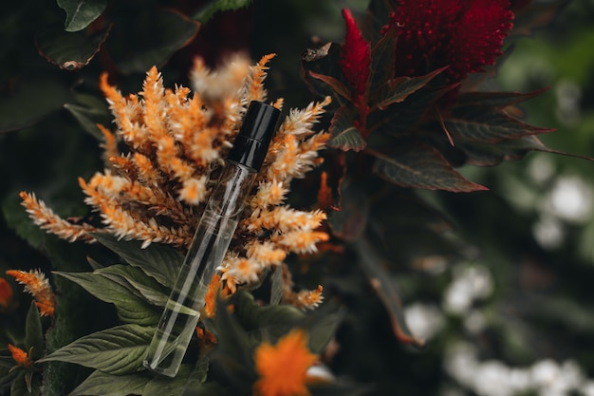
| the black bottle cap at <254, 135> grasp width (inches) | 0.5 |
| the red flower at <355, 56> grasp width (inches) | 0.5 |
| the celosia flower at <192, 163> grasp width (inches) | 4.4 |
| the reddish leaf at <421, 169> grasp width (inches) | 0.8 |
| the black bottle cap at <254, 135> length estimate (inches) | 1.0 |
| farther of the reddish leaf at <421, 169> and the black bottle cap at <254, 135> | reddish leaf |
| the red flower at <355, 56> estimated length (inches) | 1.4 |
